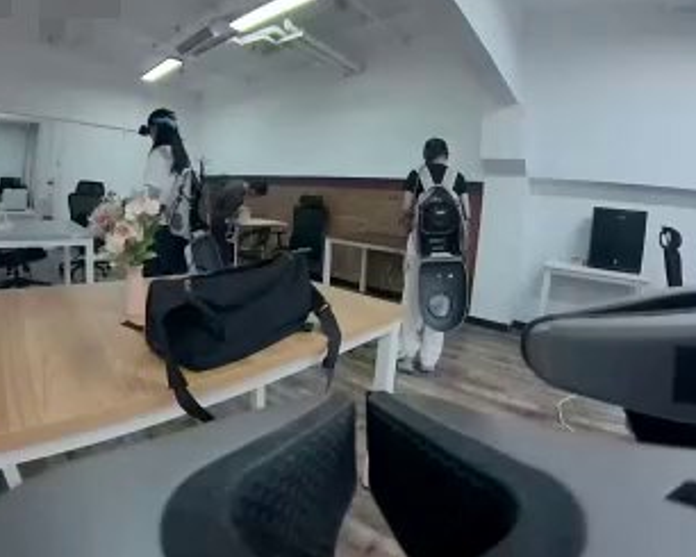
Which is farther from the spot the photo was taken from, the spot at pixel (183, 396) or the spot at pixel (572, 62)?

spot at pixel (572, 62)

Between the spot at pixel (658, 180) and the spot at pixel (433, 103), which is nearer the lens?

spot at pixel (658, 180)

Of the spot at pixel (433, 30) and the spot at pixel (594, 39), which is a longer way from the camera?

spot at pixel (433, 30)

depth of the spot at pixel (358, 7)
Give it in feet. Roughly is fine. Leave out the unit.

8

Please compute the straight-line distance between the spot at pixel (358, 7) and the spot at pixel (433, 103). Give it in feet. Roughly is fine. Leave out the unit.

4

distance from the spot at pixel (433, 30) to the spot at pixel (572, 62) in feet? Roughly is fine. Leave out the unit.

5

